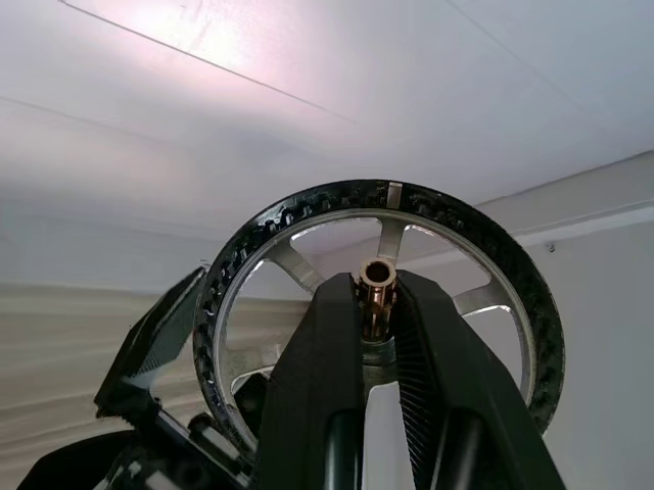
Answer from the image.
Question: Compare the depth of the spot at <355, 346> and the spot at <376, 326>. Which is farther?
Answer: That would be the spot at <376, 326>.

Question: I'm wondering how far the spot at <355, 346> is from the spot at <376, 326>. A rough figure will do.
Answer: That's roughly 3 cm.

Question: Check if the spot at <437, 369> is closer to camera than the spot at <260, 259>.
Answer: Yes

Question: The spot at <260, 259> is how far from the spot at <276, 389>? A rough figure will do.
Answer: My estimate is 6 cm.

